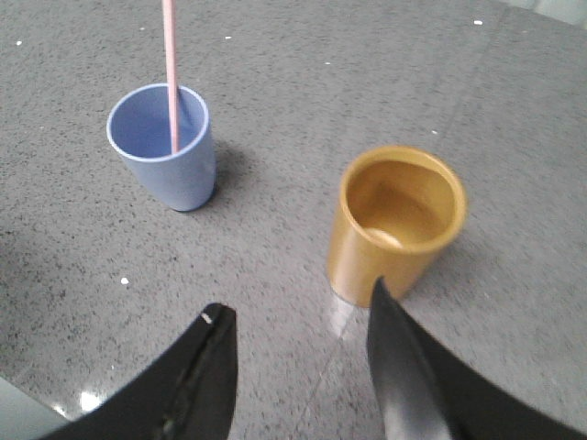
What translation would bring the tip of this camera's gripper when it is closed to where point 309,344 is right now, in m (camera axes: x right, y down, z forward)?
(0.013, 0.081, 0.262)

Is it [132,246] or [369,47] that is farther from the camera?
[369,47]

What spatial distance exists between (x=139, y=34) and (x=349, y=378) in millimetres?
463

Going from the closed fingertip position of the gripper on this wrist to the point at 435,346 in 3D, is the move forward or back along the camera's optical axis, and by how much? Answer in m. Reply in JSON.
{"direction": "back", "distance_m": 0.029}

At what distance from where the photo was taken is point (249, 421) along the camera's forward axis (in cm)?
35.1

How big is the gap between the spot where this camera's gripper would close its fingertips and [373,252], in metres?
0.18

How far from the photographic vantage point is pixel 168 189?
0.38 m

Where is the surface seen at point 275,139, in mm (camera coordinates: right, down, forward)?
(-16, -74, 482)

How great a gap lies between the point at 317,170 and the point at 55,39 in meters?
0.37

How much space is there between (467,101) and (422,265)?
28.0 centimetres

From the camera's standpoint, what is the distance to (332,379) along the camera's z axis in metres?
0.36

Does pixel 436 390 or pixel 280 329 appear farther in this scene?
pixel 280 329

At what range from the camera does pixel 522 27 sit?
1.852 feet

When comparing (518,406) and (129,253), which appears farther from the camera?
(129,253)

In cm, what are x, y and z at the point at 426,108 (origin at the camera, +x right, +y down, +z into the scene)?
(15.1, -11.2, 50.2)

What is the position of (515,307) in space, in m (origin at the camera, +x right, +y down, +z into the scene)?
(0.195, 0.085, 0.394)

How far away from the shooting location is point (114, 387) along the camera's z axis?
0.36m

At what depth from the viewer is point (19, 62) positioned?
21.05 inches

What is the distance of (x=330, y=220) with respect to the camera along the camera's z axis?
1.424ft

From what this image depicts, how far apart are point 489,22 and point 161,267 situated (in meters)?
0.49

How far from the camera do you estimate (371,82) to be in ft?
1.71

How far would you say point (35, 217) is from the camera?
0.44 meters

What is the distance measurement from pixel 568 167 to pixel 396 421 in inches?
18.29

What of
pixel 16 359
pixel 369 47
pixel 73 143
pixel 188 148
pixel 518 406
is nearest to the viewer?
pixel 518 406

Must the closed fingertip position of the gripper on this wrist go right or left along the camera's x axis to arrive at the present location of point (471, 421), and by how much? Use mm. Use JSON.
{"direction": "right", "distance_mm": 22}

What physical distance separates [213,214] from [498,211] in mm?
276

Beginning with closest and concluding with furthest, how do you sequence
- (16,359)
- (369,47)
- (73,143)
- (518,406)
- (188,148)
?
1. (518,406)
2. (188,148)
3. (16,359)
4. (73,143)
5. (369,47)
